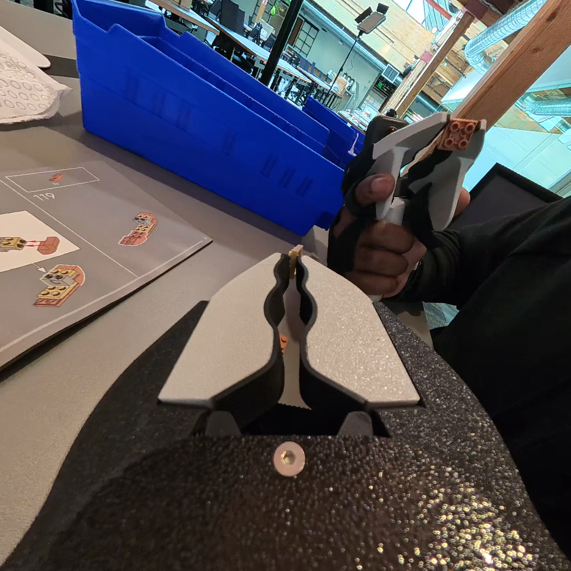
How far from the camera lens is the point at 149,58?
0.723 ft

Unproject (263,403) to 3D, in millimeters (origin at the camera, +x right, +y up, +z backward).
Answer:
(-6, -32, -73)

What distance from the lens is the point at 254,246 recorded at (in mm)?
286

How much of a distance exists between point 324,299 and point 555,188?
3.355m

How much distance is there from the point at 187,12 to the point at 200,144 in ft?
9.031

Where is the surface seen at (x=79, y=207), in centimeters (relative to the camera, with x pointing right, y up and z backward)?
(-15.4, 5.9, -20.1)

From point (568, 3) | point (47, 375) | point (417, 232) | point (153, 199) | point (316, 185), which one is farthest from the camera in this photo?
point (568, 3)

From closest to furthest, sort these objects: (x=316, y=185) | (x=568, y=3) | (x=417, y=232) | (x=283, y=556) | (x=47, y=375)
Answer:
(x=283, y=556) → (x=47, y=375) → (x=417, y=232) → (x=316, y=185) → (x=568, y=3)

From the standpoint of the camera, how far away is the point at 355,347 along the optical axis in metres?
0.076

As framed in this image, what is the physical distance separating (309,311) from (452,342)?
0.990 ft

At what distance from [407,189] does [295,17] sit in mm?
1415

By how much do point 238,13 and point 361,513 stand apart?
17.919ft

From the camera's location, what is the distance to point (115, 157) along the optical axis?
264 mm

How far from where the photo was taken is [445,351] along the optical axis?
0.322 meters

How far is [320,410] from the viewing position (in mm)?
73

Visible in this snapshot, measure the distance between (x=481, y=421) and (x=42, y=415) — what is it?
0.164 m

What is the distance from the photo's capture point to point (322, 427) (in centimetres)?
17.8

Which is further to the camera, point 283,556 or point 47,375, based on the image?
point 47,375

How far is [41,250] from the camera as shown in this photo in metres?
0.162

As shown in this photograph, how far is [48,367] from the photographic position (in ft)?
0.428

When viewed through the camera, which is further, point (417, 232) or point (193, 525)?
point (417, 232)

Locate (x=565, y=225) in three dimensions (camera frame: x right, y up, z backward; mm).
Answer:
(291, 63, -260)

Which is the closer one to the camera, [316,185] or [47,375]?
[47,375]
